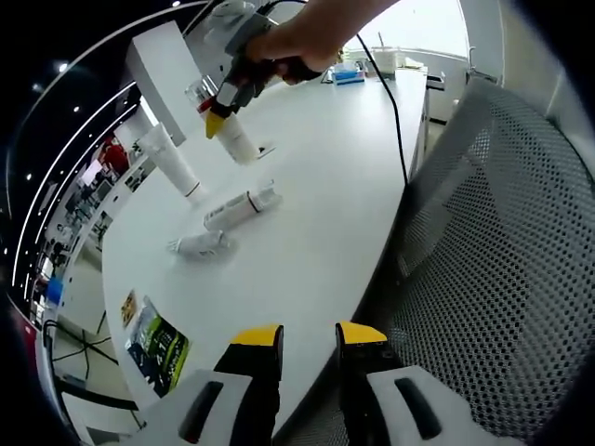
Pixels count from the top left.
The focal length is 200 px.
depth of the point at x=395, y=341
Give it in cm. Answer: about 13.4 cm
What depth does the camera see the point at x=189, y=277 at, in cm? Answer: about 24.3 cm
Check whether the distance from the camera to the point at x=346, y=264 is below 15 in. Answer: yes
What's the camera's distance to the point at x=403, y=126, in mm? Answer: about 328 mm
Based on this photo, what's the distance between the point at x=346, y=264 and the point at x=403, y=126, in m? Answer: about 0.332 m
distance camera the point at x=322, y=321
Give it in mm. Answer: about 165 mm
